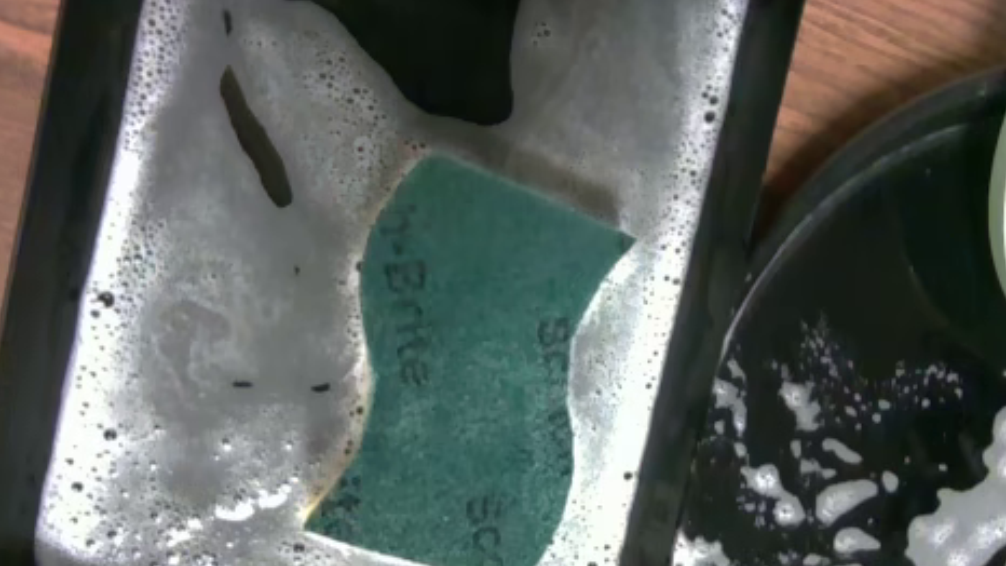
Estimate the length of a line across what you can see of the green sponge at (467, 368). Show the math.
True size ≈ 11.4 cm
Opposite edges: (419, 559), (514, 185)
Apparent size = √((514 - 419)² + (559 - 185)²) = 386 px
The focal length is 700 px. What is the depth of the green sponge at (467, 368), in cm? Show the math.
Depth = focal length · true size / apparent size = 700 · 11.4 / 386 = 20.7 cm
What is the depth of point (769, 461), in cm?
26.3
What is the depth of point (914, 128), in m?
0.262
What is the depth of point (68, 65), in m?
0.180
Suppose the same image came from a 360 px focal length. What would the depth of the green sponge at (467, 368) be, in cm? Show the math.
Depth = focal length · true size / apparent size = 360 · 11.4 / 386 = 10.6 cm
